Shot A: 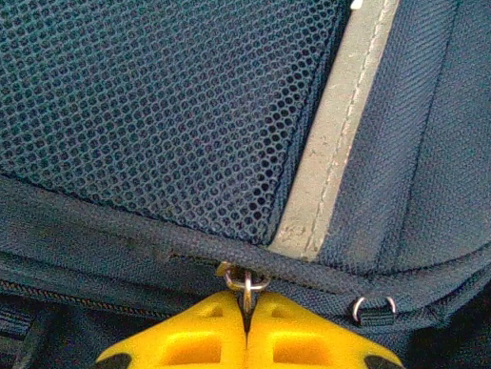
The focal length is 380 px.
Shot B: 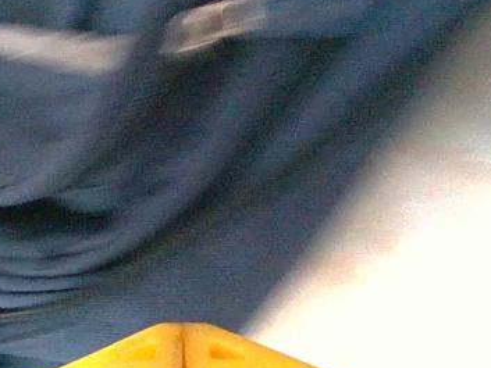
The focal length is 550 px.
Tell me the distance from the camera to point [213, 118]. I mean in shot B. 146 millimetres
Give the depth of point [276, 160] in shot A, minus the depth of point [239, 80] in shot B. -52 millimetres
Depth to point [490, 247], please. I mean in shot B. 171 millimetres
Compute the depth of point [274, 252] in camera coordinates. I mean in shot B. 172 millimetres
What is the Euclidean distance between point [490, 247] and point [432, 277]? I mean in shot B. 19 millimetres
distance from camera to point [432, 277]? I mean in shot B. 179 millimetres
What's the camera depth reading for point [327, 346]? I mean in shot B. 198 millimetres
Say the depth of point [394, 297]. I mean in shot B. 185 millimetres
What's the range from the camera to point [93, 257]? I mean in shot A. 98 millimetres
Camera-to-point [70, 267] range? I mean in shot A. 99 millimetres
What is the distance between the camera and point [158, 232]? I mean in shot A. 84 millimetres
